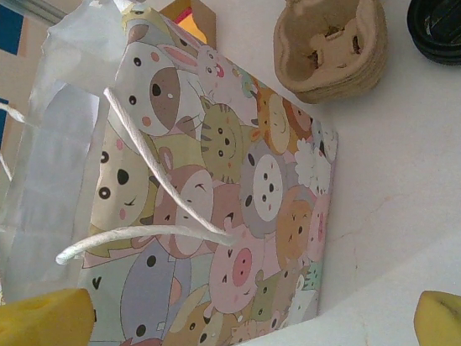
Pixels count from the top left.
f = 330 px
Operator: right or left: where does the brown pulp carrier have to go to get to the cartoon-print paper bag at (234, 230)?
Robot: Left.
Operator: With the cartoon-print paper bag at (234, 230) as the fixed target, is the brown pulp carrier moved down or up in the image?
Robot: Down.
Operator: fingertips short of the brown pulp carrier after moving the gripper 6 inches forward? (yes/no)
Robot: Yes.
Operator: is the cartoon-print paper bag at (234, 230) closer to the camera than the brown pulp carrier or farther? one word please
Robot: Closer.
